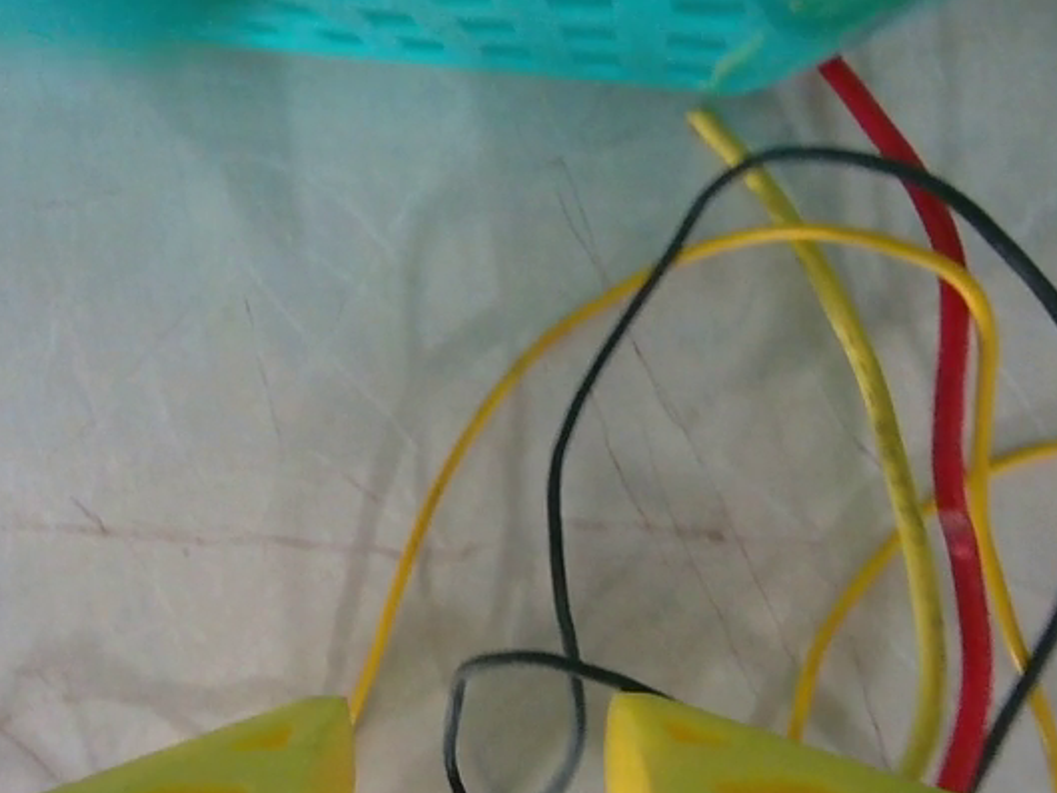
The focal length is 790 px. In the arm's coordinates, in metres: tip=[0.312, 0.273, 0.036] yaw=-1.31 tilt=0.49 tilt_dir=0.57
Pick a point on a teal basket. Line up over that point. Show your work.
Teal basket: pixel (678, 20)
Spot straight below the gripper: (503, 671)
Gap right in the picture ≈ 0.023 m
Gap up in the picture ≈ 0.076 m
Picture right, in the arm's axes = (cos(yaw), sin(yaw)) = (cos(-1.31), sin(-1.31)) = (0.258, -0.966)
Picture up, in the arm's axes = (-sin(yaw), cos(yaw)) = (0.966, 0.258)
Move = gap right × picture right + gap up × picture up = 0.023 × (0.258, -0.966) + 0.076 × (0.966, 0.258) = (0.079, -0.003) m
Target = tip + move = (0.312, 0.273) + (0.079, -0.003) = (0.391, 0.270) m
Length of the move = √(0.079² + (-0.003)²) = 0.079 m
Lined up already (within 0.02 m)? 0.079 ≥ 0.02, so no
